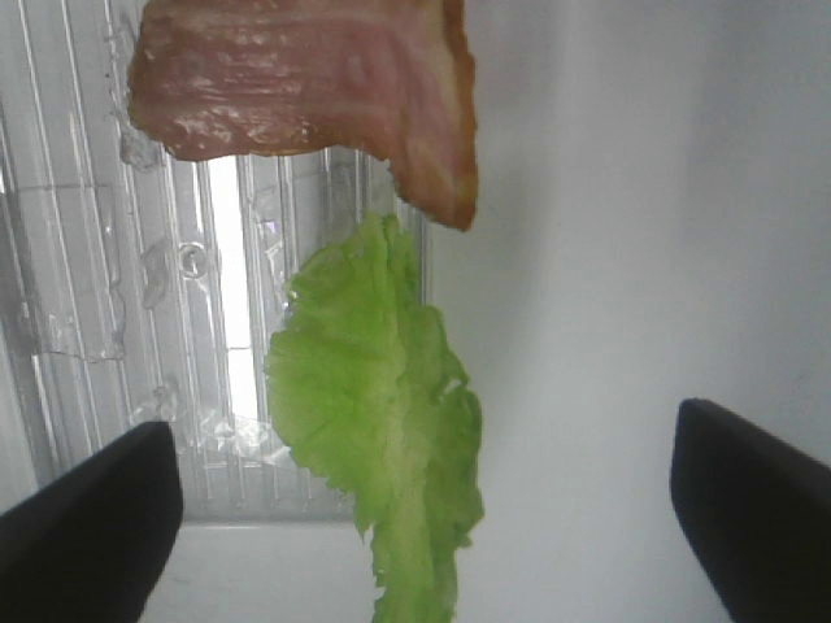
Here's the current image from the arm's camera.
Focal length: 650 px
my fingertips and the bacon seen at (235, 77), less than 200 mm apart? Yes
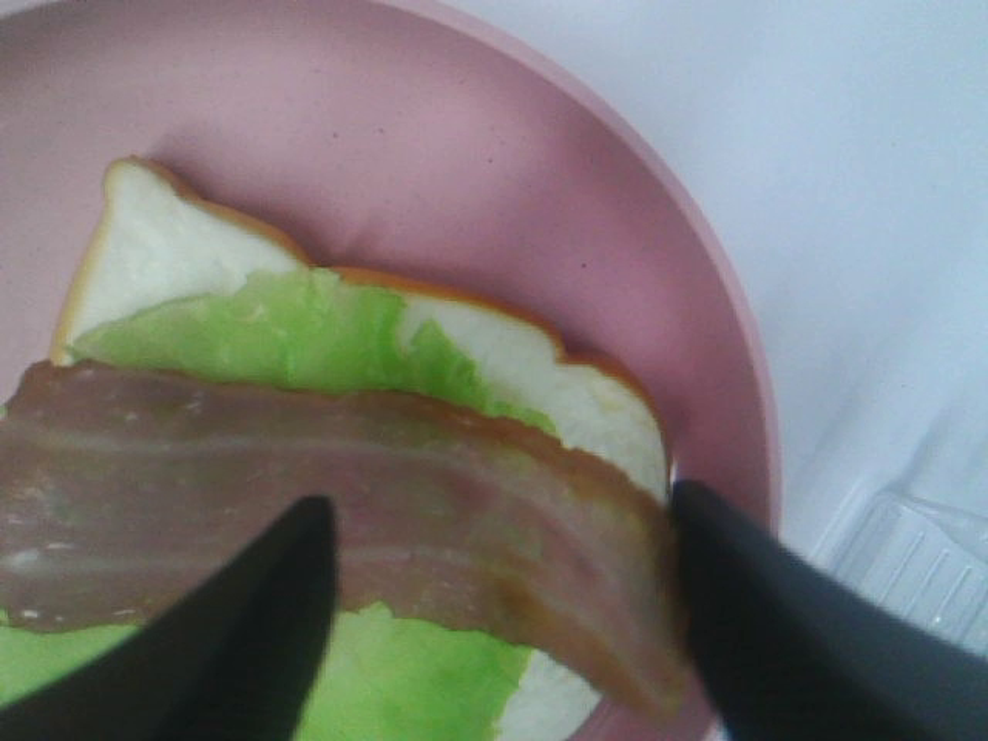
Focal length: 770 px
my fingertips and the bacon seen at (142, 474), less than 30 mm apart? No
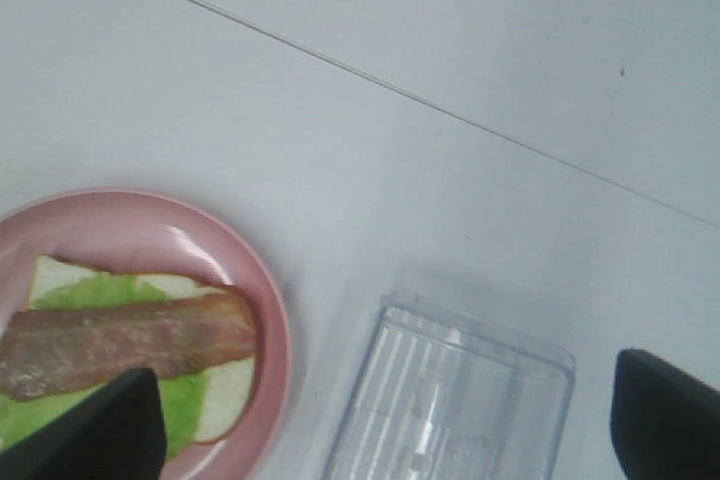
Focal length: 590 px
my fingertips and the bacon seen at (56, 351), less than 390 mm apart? Yes
